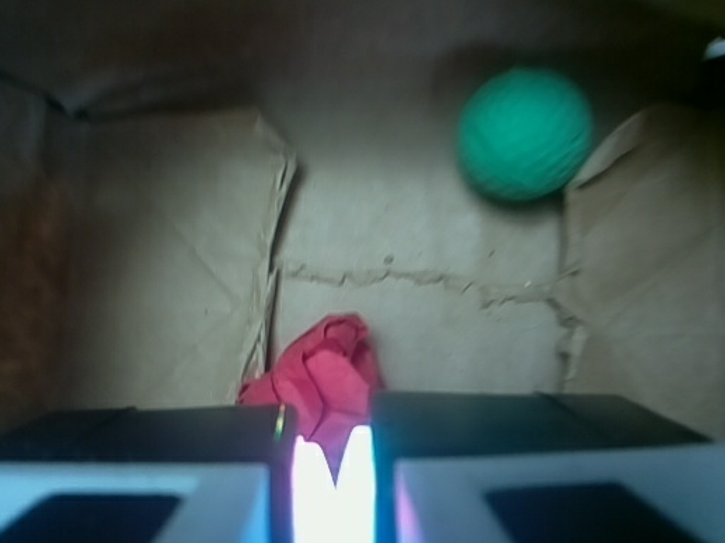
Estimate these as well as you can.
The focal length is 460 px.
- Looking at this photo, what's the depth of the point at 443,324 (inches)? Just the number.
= 7
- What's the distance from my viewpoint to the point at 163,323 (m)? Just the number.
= 0.17
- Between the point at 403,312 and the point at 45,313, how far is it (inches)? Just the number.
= 6
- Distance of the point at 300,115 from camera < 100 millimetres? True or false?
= False
